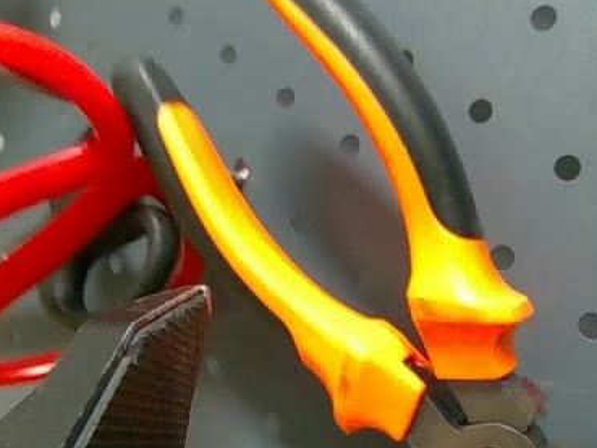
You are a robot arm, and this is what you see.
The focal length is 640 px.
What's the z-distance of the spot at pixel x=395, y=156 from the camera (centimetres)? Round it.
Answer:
~11 cm
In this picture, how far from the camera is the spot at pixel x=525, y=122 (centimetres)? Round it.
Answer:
~14 cm
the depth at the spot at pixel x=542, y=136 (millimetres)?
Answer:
~139 mm
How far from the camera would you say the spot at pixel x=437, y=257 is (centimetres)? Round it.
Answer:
~11 cm
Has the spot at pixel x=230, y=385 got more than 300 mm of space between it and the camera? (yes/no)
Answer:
No
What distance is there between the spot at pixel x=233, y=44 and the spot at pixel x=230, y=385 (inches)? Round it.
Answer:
~4 in
